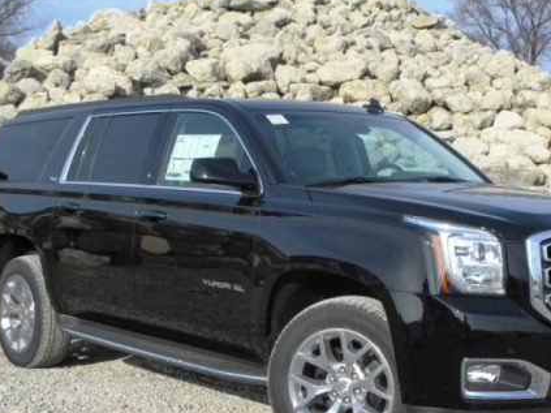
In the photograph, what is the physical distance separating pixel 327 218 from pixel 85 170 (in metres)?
2.48

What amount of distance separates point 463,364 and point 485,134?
12.9 metres

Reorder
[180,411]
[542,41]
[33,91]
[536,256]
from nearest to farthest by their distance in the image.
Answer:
[536,256] → [180,411] → [33,91] → [542,41]

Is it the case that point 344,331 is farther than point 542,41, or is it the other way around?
point 542,41

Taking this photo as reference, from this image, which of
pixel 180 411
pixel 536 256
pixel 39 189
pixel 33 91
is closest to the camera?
pixel 536 256

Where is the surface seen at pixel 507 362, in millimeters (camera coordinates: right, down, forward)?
(1069, 721, 4042)

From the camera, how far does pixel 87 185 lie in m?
6.30

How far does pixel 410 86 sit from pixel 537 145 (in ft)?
8.74

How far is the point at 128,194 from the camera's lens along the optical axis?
5.86 meters

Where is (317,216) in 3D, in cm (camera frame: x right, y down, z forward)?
(22, 5, 466)

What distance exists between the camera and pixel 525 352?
4038 mm

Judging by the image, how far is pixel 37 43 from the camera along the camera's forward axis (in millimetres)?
20167

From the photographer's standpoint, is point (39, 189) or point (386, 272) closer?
point (386, 272)

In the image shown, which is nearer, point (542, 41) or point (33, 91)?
point (33, 91)

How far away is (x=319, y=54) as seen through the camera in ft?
61.5

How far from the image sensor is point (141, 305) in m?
5.70

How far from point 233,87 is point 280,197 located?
38.3 ft

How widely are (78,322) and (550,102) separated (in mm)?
13555

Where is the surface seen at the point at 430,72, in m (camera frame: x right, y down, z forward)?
(3.23, -2.80, 18.42)

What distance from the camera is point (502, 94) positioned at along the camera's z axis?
694 inches

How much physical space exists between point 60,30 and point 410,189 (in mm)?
17170

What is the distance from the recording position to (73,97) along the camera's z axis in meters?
15.6

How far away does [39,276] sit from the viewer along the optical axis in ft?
21.8
